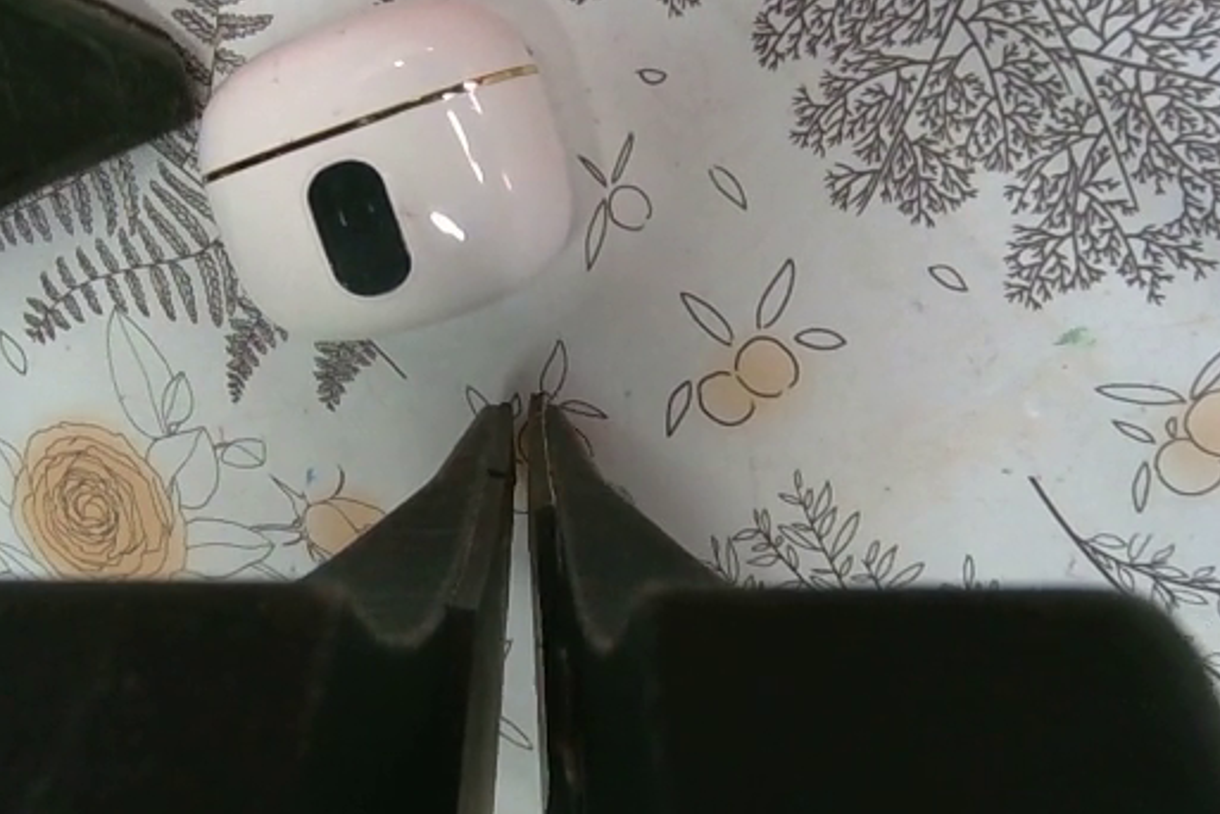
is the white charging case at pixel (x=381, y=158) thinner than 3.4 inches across Yes.
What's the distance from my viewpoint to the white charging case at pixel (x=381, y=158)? 126 millimetres.
